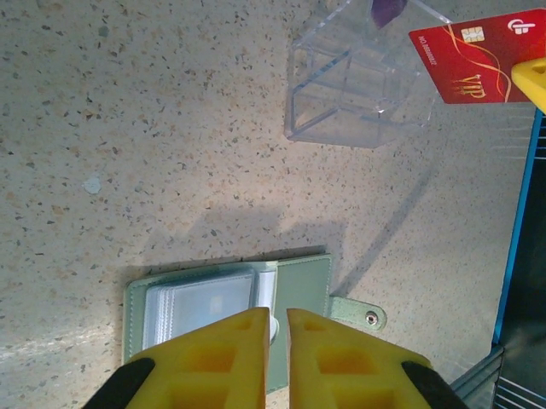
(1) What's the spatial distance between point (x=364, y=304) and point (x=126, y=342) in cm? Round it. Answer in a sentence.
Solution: The real-world distance between point (x=364, y=304) and point (x=126, y=342) is approximately 18 cm.
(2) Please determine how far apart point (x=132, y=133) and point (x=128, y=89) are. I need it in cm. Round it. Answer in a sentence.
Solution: The distance separating point (x=132, y=133) and point (x=128, y=89) is roughly 2 cm.
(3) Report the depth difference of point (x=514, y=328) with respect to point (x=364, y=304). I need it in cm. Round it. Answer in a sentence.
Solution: The difference in camera distance, point (x=514, y=328) minus point (x=364, y=304), is 34 cm.
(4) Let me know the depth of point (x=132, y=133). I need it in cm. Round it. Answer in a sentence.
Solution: Along the camera's viewing axis, point (x=132, y=133) is 17 cm out.
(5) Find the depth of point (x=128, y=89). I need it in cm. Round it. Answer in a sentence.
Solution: From the viewpoint of this photo, point (x=128, y=89) is 16 cm away.
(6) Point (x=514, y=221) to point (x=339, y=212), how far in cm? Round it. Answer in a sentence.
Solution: Going straight from point (x=514, y=221) to point (x=339, y=212) covers 47 cm.
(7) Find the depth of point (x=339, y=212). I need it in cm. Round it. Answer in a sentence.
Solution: Looking through the camera, point (x=339, y=212) is about 27 cm away.
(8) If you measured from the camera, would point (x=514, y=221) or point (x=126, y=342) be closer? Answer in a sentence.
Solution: Looking at point (x=514, y=221) and point (x=126, y=342), what sits nearer the lens is point (x=126, y=342).
